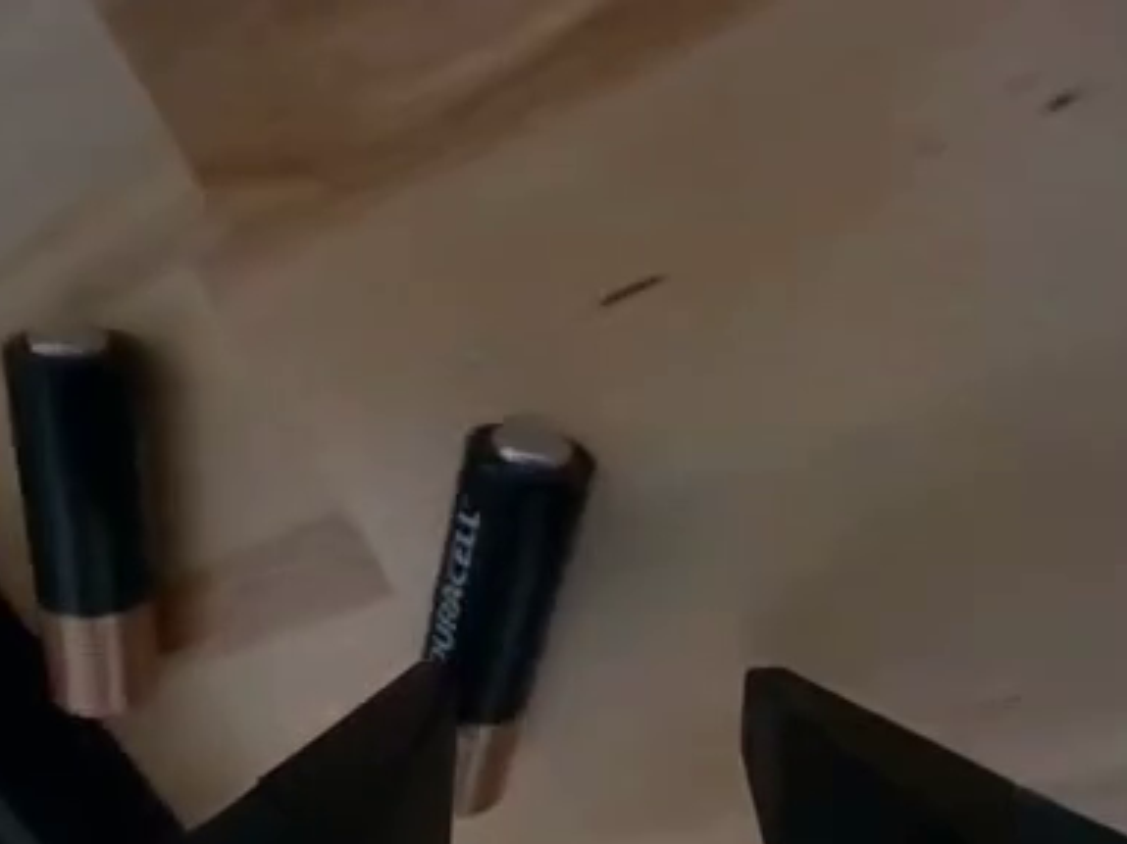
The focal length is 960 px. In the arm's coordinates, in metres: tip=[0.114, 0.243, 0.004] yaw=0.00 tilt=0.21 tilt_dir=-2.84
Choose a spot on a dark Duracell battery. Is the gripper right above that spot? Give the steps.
Dark Duracell battery: at (525, 474)
Going straight down, the gripper lands at: (605, 668)
Gap right in the picture ≈ -0.009 m
Gap up in the picture ≈ 0.027 m
Picture right, in the arm's axes = (cos(yaw), sin(yaw)) = (cos(0.00), sin(0.00)) = (1.000, 0.000)
Picture up, in the arm's axes = (-sin(yaw), cos(yaw)) = (0.000, 1.000)
Move = gap right × picture right + gap up × picture up = -0.009 × (1.000, 0.000) + 0.027 × (0.000, 1.000) = (-0.009, 0.027) m
Target = tip + move = (0.114, 0.243) + (-0.009, 0.027) = (0.105, 0.270) m
Distance to move = √((-0.009)² + 0.027²) = 0.028 m
Lined up (within 0.02 m)? 0.028 ≥ 0.02, so no
